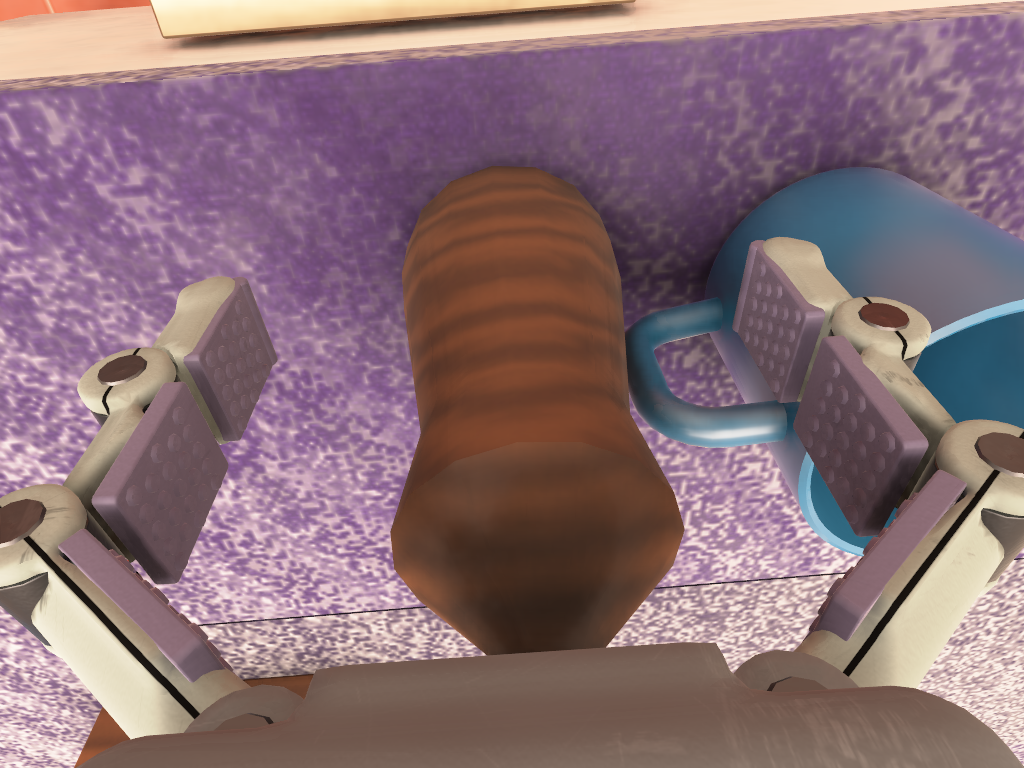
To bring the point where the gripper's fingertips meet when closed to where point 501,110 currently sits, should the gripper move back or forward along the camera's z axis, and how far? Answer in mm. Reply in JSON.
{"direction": "forward", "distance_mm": 45}

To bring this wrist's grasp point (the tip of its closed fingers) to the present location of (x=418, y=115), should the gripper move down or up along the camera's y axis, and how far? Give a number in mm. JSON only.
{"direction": "up", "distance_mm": 61}

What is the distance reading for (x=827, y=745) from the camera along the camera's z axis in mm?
45

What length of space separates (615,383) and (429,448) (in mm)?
45

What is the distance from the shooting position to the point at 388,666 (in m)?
0.06

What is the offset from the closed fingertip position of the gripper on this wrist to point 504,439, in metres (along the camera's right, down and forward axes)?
(0.001, 0.028, -0.035)

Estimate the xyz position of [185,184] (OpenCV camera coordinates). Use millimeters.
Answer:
(-101, -62, 192)

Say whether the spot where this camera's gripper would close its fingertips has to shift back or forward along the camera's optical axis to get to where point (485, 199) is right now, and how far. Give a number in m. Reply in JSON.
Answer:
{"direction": "forward", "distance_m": 0.036}

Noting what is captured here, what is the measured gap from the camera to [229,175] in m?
0.19

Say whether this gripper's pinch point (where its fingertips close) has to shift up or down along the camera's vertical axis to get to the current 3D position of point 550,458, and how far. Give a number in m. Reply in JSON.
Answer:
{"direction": "down", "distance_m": 0.031}

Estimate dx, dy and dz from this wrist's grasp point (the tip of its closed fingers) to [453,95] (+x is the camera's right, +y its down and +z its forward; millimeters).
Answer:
(-15, -65, 42)

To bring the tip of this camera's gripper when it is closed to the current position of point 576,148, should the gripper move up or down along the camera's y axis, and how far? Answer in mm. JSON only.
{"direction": "up", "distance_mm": 54}

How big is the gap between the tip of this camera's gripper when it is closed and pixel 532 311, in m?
0.007

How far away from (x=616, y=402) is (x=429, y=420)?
0.04 m

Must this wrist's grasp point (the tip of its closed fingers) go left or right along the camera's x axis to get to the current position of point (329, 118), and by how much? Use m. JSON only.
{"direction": "left", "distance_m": 0.051}

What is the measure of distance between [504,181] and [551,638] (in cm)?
13.1

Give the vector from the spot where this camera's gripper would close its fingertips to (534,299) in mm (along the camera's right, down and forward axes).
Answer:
(8, -1, 3)

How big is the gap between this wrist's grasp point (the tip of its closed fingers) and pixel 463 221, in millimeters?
42

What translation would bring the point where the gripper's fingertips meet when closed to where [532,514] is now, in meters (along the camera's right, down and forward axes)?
(0.006, 0.040, -0.039)

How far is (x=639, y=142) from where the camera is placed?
191mm
